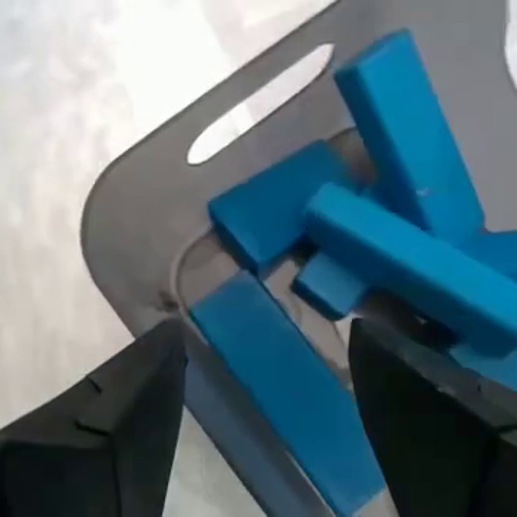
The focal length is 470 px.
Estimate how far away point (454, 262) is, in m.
0.154
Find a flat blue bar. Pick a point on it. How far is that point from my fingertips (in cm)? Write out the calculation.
Where the fingertips would meet: at (270, 339), depth ≈ 10.9 cm
Flat blue bar: at (262, 352), depth ≈ 16.3 cm
Ahead = object depth - fingertip depth = 16.3 - 10.9 = 5.4 cm
Right of the fingertips ≈ 0.2 cm
Down from the fingertips ≈ 1.4 cm
Straight-line distance = sqrt(ahead^2 + right^2 + down^2) = sqrt(5.4^2 + 0.2^2 + 1.4^2) = 5.6 cm
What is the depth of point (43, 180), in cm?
21.7
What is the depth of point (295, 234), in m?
0.183
